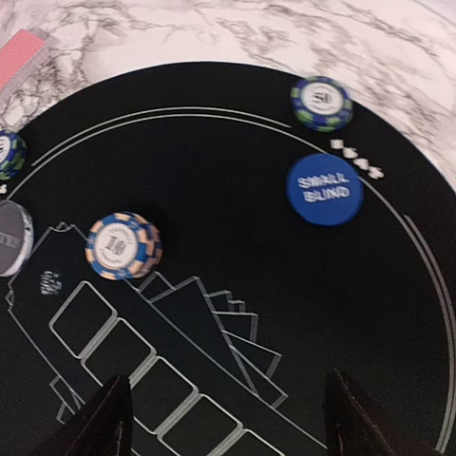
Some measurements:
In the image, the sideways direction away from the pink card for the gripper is right.
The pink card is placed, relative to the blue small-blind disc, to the left in this shot.
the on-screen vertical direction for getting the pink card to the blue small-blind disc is down
